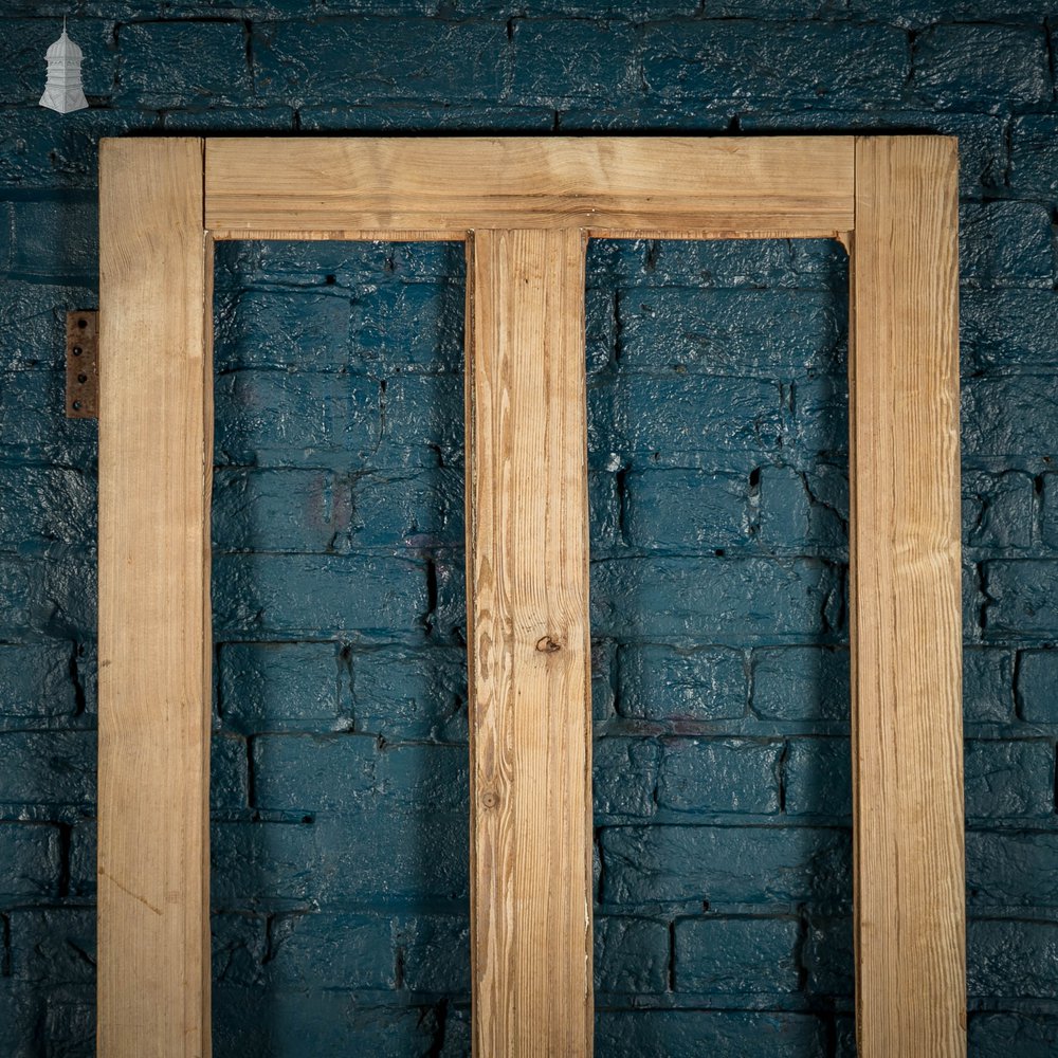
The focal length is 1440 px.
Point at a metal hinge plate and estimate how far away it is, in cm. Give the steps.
Location: (83, 365)
Edges: (83, 312), (83, 418)
Span in pixels = 418 - 312 = 106 px
Real span ~ 8.7 cm
Distance from the camera = focal length * real span / span in pixels = 1440 * 8.7 / 106 = 118.2 cm
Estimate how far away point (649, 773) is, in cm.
119.7
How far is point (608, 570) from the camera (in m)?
1.199
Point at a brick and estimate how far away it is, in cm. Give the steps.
Location: (776, 62)
Edges: (642, 60), (907, 65)
Span in pixels = sqrt((907 - 642)**2 + (65 - 60)**2) = 265 px
Real span ~ 21.9 cm
Distance from the camera = focal length * real span / span in pixels = 1440 * 21.9 / 265 = 119.0 cm
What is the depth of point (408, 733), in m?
1.198
